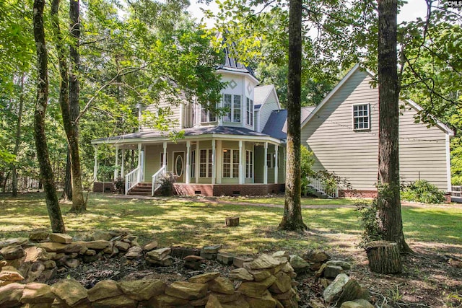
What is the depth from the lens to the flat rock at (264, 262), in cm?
278.5
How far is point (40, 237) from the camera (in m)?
3.889
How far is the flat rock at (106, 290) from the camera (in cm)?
237.1
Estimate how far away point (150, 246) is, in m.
4.094
